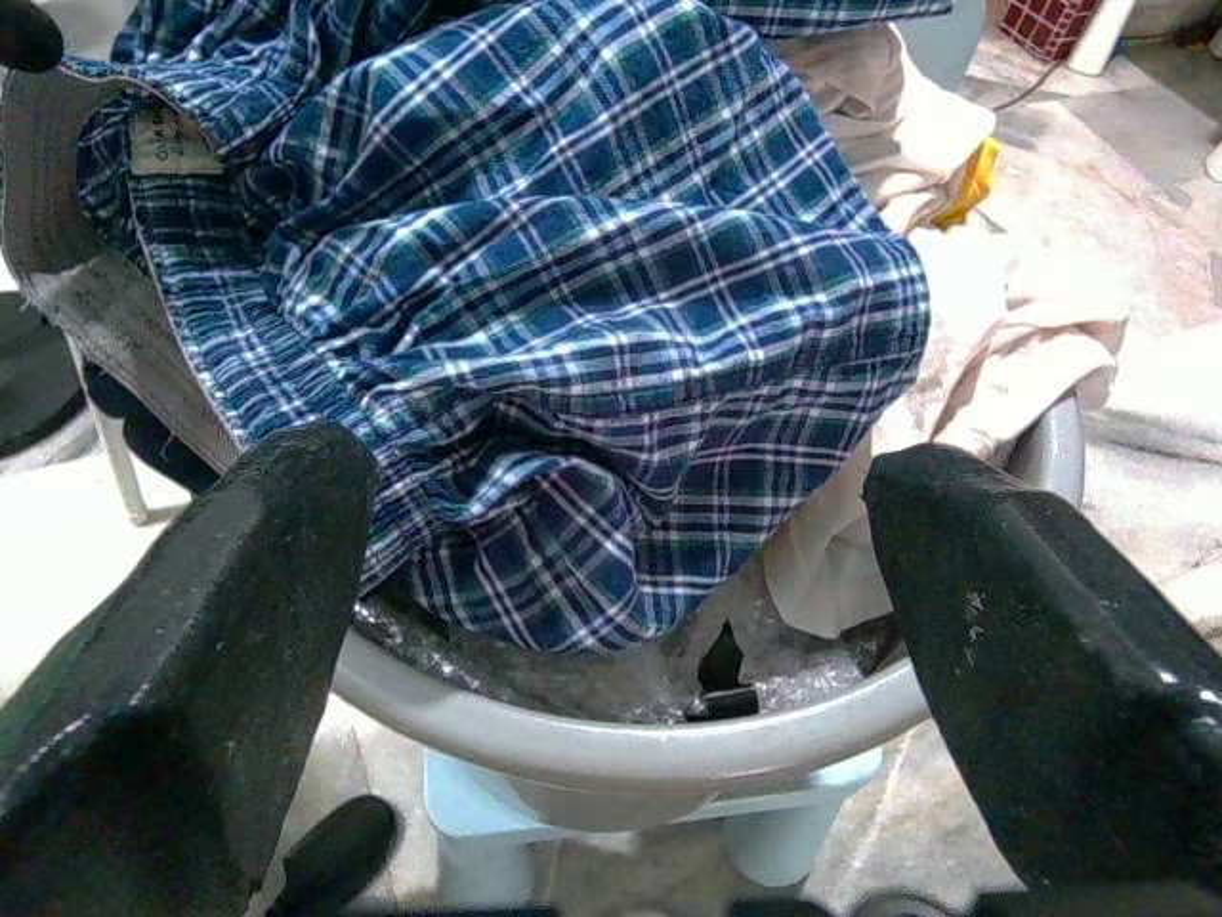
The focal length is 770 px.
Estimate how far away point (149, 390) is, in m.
0.248
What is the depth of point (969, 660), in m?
0.079
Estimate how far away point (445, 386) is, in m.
0.188
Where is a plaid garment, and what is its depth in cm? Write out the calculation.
Position in the image: (558, 247)
Edge pixels: (174, 325), (925, 325)
Apparent size = 925 - 174 = 751 px
Physical size ≈ 20.7 cm
Distance from the camera = focal length × physical size / apparent size = 770 × 20.7 / 751 = 21.2 cm
